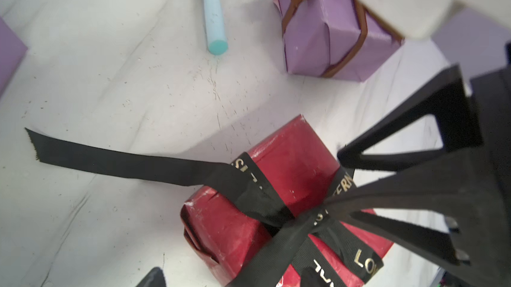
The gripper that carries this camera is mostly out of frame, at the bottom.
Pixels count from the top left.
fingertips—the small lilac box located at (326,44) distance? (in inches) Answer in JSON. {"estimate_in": 10.5}
